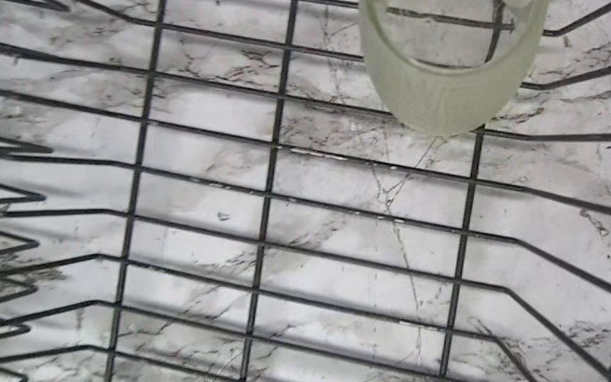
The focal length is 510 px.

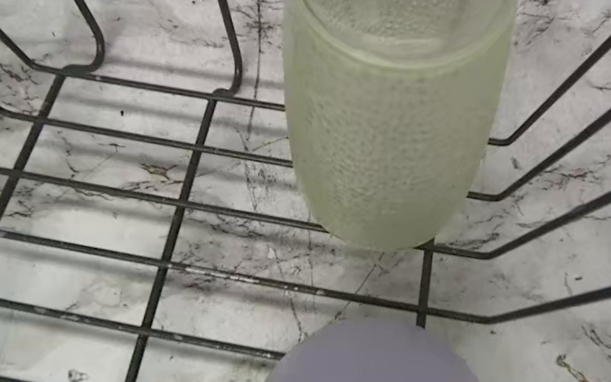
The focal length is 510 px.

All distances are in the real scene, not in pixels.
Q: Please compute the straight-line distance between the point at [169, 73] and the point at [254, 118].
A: About 5.4 cm apart.
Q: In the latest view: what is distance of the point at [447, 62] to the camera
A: 11.3 cm.
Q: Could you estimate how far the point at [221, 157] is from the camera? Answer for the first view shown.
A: That's 31.9 cm.
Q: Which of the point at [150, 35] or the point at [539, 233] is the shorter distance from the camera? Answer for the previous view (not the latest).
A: The closer one is the point at [539, 233].
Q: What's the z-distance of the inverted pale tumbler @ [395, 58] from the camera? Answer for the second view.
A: It's roughly 11.5 cm from the lens.
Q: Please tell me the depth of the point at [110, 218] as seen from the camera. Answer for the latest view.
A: About 26.1 cm from the camera.
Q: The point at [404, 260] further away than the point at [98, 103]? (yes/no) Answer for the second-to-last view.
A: no
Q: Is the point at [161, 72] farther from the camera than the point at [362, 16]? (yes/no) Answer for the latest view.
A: yes
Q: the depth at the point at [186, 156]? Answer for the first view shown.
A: 32.5 cm.
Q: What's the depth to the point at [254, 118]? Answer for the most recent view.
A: 27.0 cm or so.
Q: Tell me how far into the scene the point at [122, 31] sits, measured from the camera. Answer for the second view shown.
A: Its depth is about 29.8 cm.
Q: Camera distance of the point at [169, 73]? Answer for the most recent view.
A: 28.6 cm or so.
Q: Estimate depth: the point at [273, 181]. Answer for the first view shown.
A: Looks like 31.1 cm.
